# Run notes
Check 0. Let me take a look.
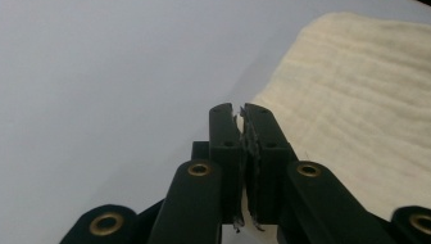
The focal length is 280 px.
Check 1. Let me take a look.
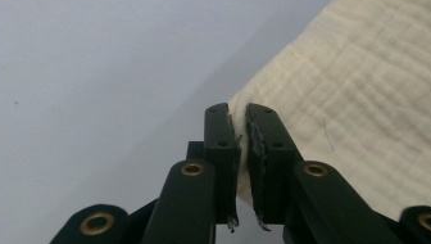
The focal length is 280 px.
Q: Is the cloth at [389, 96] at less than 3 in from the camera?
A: no
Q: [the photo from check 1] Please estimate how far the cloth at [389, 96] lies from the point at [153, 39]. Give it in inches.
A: approximately 7.2 in
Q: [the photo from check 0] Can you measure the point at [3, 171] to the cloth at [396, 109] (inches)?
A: approximately 9.1 in
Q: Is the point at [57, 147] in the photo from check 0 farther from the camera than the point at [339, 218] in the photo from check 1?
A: yes
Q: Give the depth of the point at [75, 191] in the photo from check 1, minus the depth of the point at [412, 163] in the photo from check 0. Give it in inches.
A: 1.3 in
